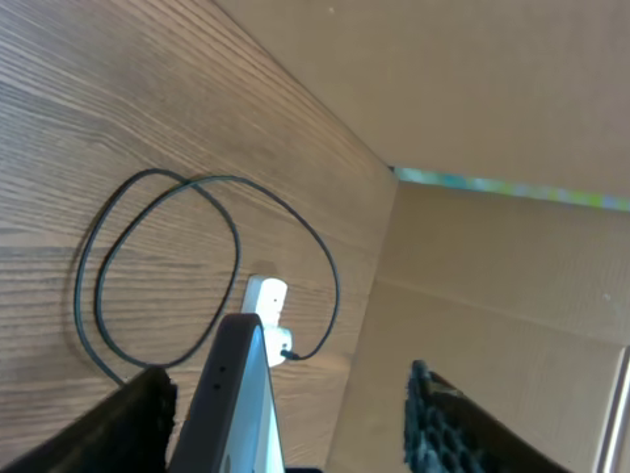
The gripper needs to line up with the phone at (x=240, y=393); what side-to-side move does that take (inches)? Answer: left by 0.4 in
